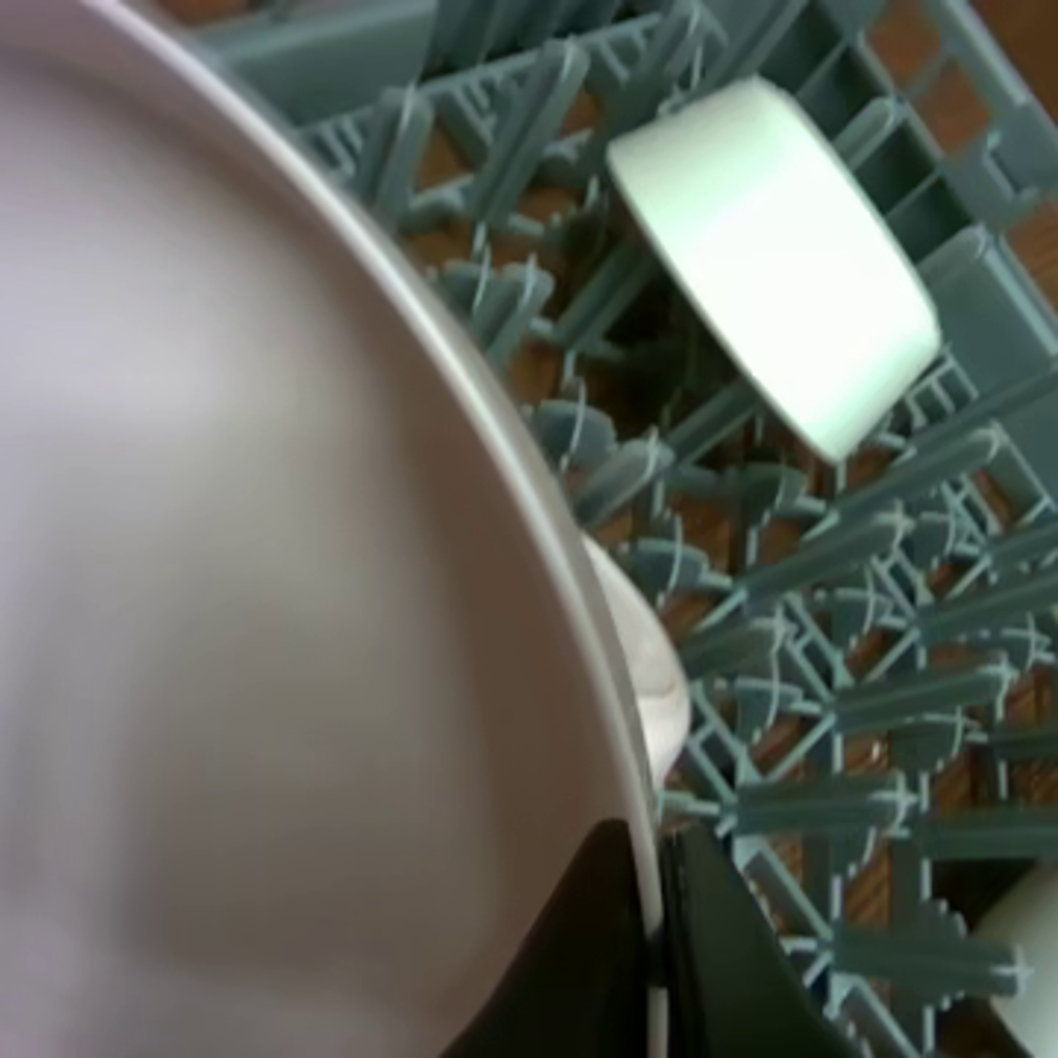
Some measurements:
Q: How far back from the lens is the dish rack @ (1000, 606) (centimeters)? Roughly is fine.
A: 32cm, roughly.
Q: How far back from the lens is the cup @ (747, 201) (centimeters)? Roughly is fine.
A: 25cm, roughly.
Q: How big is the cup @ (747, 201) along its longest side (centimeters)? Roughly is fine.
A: About 10cm, I think.
